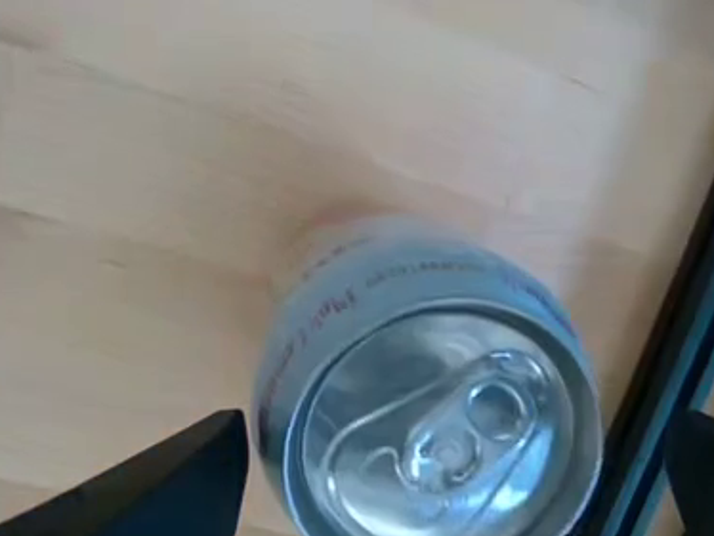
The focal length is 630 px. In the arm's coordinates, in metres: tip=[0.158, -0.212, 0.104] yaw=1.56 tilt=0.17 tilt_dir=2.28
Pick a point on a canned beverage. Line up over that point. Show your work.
Canned beverage: at (426, 416)
Going straight down, the gripper lands at: (455, 434)
Error right in the picture ~ -0.006 m
Error up in the picture ~ 0.004 m
Picture right, in the arm's axes = (cos(yaw), sin(yaw)) = (cos(1.56), sin(1.56)) = (0.011, 1.000)
Picture up, in the arm's axes = (-sin(yaw), cos(yaw)) = (-1.000, 0.011)
Move = error right * picture right + error up * picture up = -0.006 * (0.011, 1.000) + 0.004 * (-1.000, 0.011) = (-0.004, -0.006) m
Target = tip + move = (0.158, -0.212) + (-0.004, -0.006) = (0.154, -0.218) m
Distance to move = sqrt((-0.004)**2 + (-0.006)**2) = 0.007 m
Lined up to begin with (within 0.02 m)? 0.007 < 0.02, so yes
